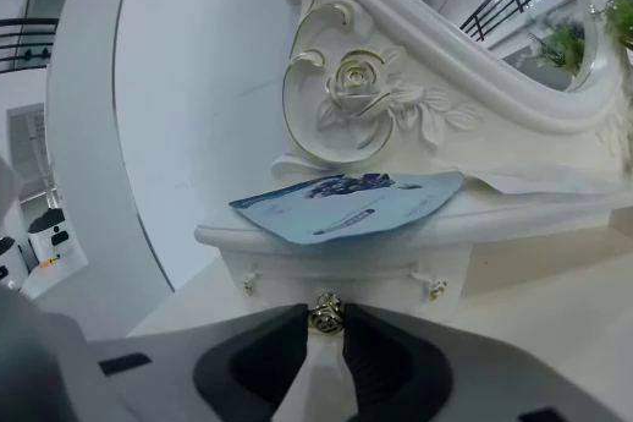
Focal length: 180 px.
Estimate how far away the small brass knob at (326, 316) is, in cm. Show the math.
Physical size ≈ 2.0 cm
Endpoints: (326, 292), (326, 333)
Size in pixels = 333 - 292 = 41 px
Depth = focal length · physical size / size in pixels = 180 · 2.0 / 41 = 8.8 cm
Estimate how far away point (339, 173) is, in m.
0.196
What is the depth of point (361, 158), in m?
0.184
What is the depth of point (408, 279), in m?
0.085
